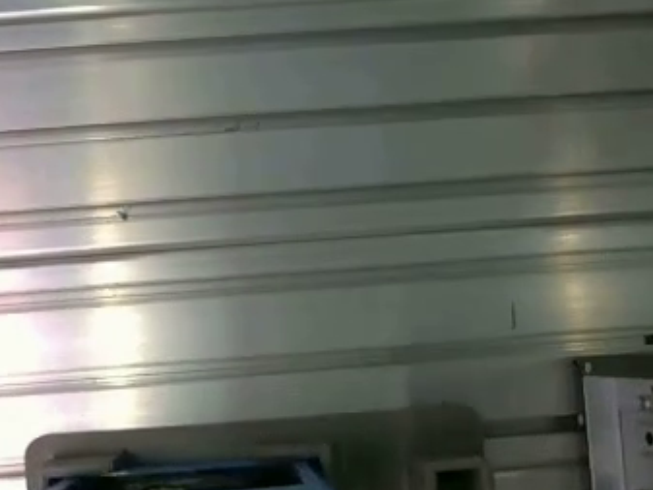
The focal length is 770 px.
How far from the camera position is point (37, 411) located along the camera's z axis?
35.0 centimetres

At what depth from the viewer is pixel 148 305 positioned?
1.195ft

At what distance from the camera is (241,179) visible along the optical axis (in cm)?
37.8

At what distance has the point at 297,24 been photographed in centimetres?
39.2

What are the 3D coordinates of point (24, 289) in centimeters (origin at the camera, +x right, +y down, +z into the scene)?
(-14.6, 2.1, 35.8)

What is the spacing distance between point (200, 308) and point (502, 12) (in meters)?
0.211

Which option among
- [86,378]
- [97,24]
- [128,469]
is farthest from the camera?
[97,24]

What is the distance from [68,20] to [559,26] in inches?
9.59

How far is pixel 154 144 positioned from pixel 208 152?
0.088ft

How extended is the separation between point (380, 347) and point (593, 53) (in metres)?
0.183

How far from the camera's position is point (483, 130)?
1.296ft

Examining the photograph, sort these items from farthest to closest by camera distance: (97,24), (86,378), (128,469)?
(97,24) → (86,378) → (128,469)

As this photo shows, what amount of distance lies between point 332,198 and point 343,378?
8.8 cm

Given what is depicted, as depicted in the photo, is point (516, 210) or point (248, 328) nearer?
point (248, 328)

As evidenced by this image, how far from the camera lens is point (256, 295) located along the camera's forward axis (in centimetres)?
37.1

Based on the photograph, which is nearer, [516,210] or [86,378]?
[86,378]

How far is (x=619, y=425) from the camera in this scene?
1.207 ft

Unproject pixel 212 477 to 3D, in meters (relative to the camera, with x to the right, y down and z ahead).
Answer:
(-0.047, 0.096, 0.308)

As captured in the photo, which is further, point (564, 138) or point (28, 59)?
point (564, 138)

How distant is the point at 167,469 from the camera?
0.323m

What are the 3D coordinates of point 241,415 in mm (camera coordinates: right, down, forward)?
(-41, 81, 360)

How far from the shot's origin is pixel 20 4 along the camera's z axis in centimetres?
37.8

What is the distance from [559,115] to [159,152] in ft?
0.650
